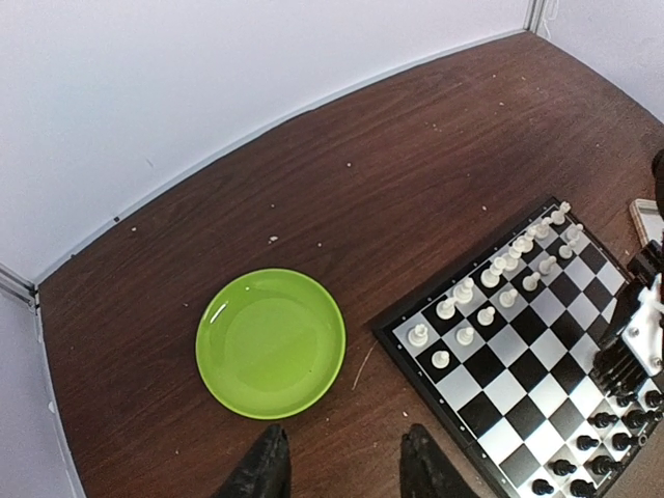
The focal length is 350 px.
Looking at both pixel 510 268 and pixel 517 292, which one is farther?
pixel 510 268

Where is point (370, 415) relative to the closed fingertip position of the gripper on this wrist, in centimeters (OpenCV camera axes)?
(2.6, 9.0, 20.6)

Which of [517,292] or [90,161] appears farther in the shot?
[90,161]

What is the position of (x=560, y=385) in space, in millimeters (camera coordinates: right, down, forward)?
(209, 120, 274)

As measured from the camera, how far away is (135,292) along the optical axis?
38.4 cm

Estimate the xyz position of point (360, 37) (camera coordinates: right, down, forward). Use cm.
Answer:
(3.0, -35.0, 47.8)

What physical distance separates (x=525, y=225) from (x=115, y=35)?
519 millimetres

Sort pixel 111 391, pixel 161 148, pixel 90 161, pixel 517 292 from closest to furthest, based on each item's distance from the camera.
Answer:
pixel 517 292
pixel 111 391
pixel 90 161
pixel 161 148

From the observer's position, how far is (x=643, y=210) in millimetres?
366

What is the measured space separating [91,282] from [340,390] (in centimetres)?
36.6

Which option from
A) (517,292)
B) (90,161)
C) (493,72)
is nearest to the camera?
(517,292)

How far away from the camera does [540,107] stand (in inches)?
18.82

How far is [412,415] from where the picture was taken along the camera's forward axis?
295 mm

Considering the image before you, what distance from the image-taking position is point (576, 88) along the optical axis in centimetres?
50.5

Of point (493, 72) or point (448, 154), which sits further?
point (493, 72)

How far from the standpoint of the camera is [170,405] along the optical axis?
0.316 m

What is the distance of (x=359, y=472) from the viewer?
0.275m

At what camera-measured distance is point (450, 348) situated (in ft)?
1.002

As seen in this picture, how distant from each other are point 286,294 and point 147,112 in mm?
304

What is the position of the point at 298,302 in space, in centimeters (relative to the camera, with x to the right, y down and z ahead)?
(-4.4, 4.4, 35.0)

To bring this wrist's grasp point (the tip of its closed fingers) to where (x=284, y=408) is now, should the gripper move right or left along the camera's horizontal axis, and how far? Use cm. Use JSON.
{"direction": "left", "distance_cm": 5.3}

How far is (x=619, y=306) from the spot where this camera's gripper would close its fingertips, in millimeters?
240

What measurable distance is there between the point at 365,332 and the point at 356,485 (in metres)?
0.148

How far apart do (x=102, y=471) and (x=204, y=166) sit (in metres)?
0.427

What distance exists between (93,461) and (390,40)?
0.740 metres

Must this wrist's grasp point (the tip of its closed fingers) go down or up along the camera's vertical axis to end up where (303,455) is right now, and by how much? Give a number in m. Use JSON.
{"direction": "down", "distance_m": 0.127}

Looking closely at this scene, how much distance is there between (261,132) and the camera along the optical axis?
495 mm
